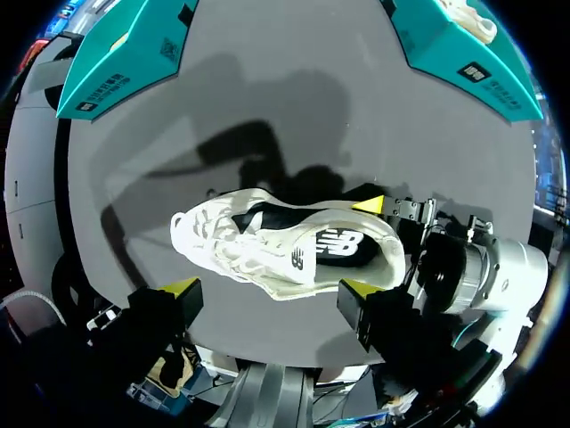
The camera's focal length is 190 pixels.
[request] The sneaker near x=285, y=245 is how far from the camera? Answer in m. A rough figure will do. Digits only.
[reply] 0.16
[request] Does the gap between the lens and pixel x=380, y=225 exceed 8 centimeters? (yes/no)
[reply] Yes.
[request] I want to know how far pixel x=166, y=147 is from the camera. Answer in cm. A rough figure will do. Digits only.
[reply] 27
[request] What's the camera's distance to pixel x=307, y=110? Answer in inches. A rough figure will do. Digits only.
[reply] 9
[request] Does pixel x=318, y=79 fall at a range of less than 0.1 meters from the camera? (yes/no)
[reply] No.
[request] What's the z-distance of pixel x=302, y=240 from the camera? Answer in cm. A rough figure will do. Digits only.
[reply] 15
